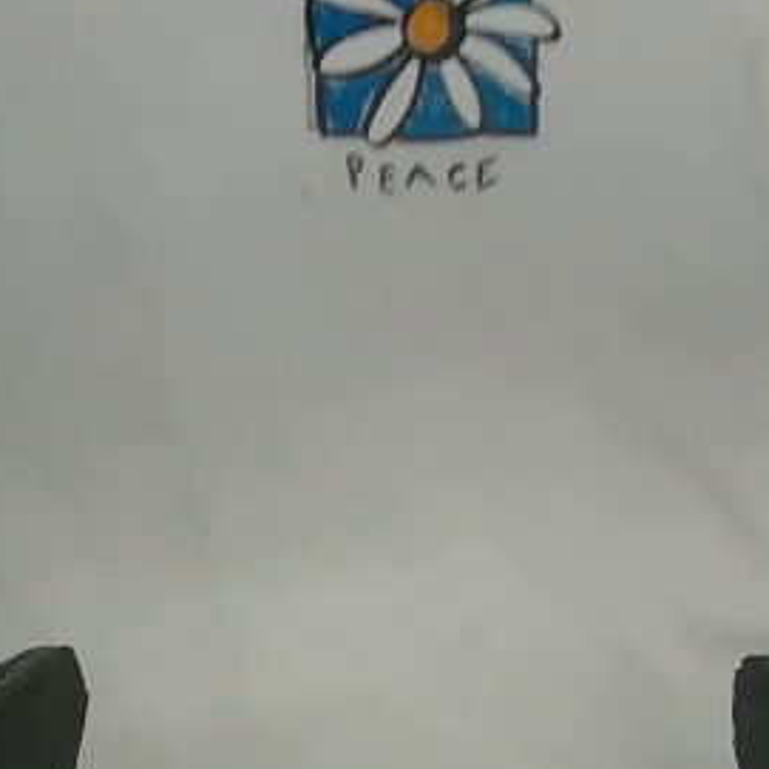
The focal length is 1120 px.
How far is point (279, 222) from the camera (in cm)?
33.7
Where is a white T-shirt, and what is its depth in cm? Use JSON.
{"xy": [86, 251], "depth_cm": 32.3}
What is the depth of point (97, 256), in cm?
32.4
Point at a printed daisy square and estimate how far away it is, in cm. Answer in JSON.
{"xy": [427, 32], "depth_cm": 34.9}
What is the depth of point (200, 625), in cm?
33.0
